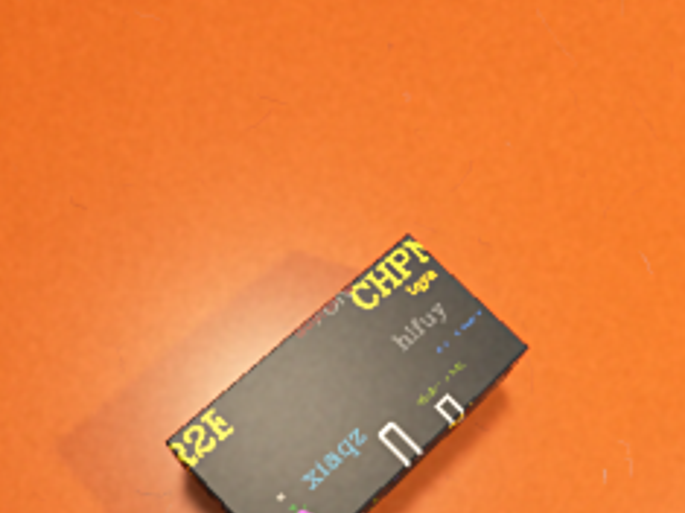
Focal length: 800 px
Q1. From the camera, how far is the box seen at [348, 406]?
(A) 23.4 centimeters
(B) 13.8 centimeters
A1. (A)

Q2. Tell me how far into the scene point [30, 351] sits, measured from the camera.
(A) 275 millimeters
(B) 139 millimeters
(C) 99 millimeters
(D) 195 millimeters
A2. (A)

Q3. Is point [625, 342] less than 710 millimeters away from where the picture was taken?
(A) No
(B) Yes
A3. (B)

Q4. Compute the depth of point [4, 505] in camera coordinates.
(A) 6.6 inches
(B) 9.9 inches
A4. (B)

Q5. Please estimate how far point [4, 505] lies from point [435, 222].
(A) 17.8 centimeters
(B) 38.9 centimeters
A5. (A)

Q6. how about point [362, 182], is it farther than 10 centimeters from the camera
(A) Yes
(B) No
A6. (A)

